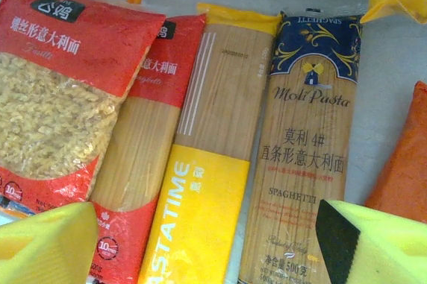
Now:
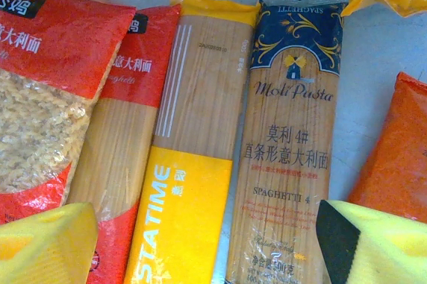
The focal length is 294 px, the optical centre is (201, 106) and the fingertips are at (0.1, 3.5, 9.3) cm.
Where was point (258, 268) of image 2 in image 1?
[271, 267]
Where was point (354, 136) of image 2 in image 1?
[372, 143]
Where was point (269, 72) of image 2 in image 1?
[287, 78]
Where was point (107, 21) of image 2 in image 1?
[139, 27]
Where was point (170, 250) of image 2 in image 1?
[185, 245]
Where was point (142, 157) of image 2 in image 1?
[163, 153]
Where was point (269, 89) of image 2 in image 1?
[288, 94]
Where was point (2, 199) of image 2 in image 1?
[35, 185]
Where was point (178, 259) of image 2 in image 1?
[192, 253]
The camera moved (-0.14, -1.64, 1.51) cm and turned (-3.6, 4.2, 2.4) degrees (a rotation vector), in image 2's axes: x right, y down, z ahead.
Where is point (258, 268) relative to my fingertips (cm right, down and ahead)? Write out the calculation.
In image 1: (271, 267)
Lens distortion: small
Without the rotation = (271, 267) rotated by (3.6, -4.2, -2.4) degrees = (253, 239)
Disparity in y = 239 − 268 = -29 px
Pixels from centre = 239 − 106 = 133 px
Depth = (focal length × move down − pixels from centre × move ahead) / disparity = (294 × (-1.64) − 133 × 1.51) / (-29) = (-482.16 − 200.83) / (-29) = -682.99 / (-29) = 23.6 cm
Right of the camera = (x − centre x) × depth / focal length = (258 − 201) × 23.6 / 294 = 4.6 cm
Down from the camera = (y − centre y) × depth / focal length = (268 − 106) × 23.6 / 294 = 13.0 cm
Offset = (right, down, depth) − fingertips = (4.6, 13.0, 23.6) − (0.1, 3.5, 9.3) = (4.5, 9.5, 14.3) cm
Between the fingers? no
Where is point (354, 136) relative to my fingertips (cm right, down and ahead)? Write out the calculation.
In image 1: (372, 143)
Lens distortion: small
Without the rotation = (372, 143) rotated by (3.6, -4.2, -2.4) degrees = (344, 117)
Disparity in y = 117 − 136 = -19 px
Pixels from centre = 117 − 106 = 11 px
Depth = (focal length × move down − pixels from centre × move ahead) / disparity = (294 × (-1.64) − 11 × 1.51) / (-19) = (-482.16 − 16.61) / (-19) = -498.77 / (-19) = 26.3 cm
Right of the camera = (x − centre x) × depth / focal length = (354 − 201) × 26.3 / 294 = 13.7 cm
Down from the camera = (y − centre y) × depth / focal length = (136 − 106) × 26.3 / 294 = 2.7 cm
Offset = (right, down, depth) − fingertips = (13.7, 2.7, 26.3) − (0.1, 3.5, 9.3) = (13.6, -0.8, 17.0) cm
Between the fingers? no
